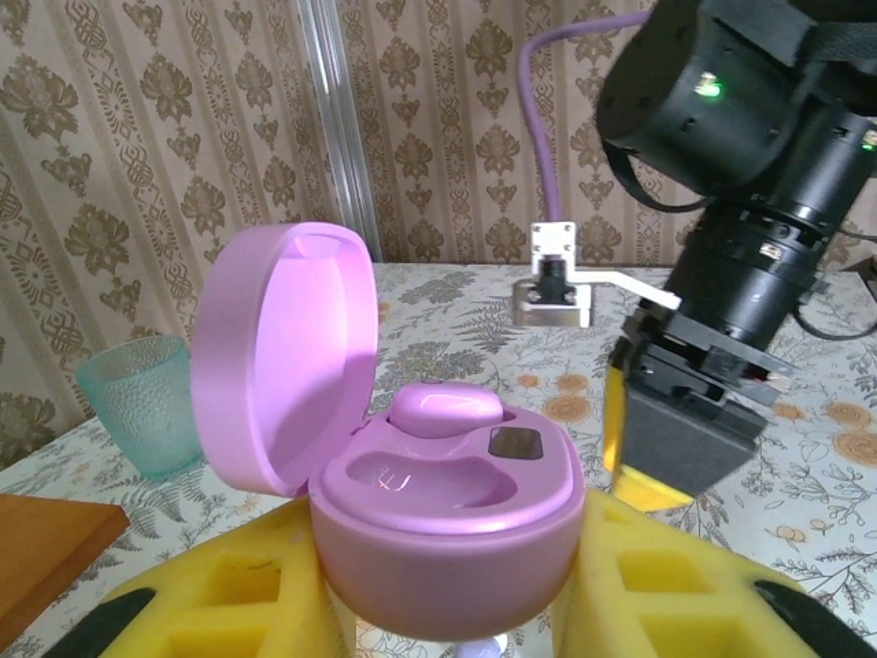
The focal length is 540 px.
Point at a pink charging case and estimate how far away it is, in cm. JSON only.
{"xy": [448, 494], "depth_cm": 7.5}
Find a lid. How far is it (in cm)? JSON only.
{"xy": [284, 342], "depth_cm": 9.3}
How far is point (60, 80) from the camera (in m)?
0.51
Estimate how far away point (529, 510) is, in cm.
6.6
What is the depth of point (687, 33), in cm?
19.8
